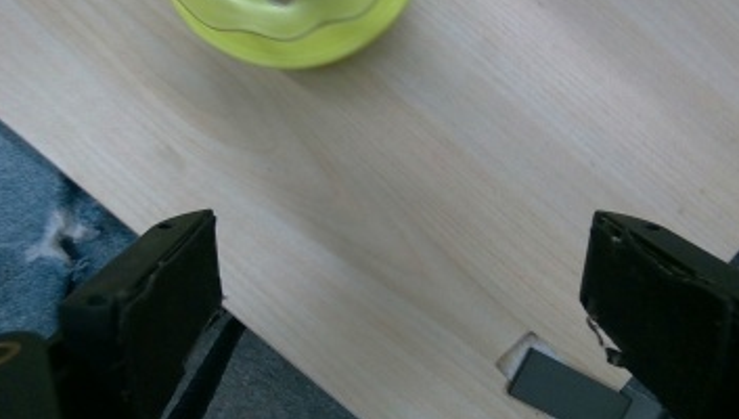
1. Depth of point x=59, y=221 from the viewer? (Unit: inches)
about 8.0 in
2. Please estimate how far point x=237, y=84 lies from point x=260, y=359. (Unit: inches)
about 30.7 in
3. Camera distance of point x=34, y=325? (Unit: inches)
about 8.6 in
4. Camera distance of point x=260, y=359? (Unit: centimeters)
about 86.4 cm
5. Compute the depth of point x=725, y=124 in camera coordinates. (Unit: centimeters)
about 17.9 cm
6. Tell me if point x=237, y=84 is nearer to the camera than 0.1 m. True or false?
false
